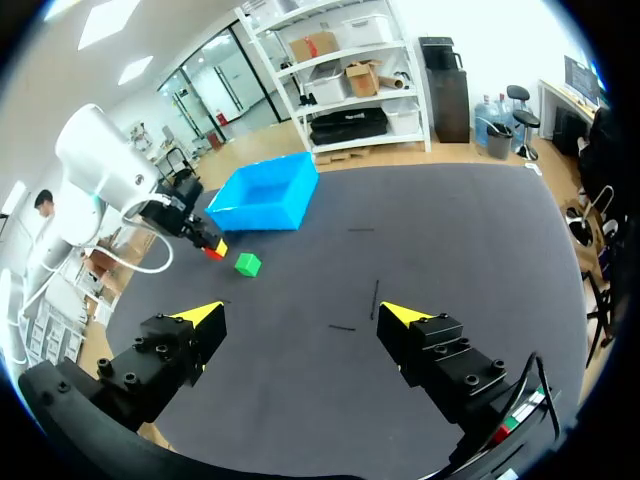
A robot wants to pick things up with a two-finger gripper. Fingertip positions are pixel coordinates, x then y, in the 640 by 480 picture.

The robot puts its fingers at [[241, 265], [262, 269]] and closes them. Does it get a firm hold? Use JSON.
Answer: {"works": true}

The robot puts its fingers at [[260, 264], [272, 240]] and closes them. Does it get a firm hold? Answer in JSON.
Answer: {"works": false, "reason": "finger_hits_object"}

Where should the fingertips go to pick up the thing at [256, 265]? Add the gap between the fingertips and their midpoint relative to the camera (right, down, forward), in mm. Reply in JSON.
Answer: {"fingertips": [[246, 280], [258, 255]], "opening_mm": 53, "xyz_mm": [-100, 63, 371]}

